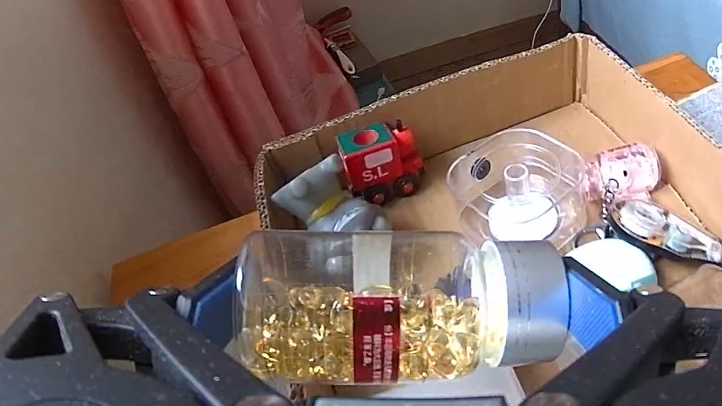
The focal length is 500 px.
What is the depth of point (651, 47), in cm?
94.7
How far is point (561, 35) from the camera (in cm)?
134.3
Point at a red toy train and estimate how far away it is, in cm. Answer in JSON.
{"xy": [385, 167], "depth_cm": 32.1}
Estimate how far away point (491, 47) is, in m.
1.423
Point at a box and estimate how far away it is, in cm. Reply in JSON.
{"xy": [570, 89], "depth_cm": 37.5}
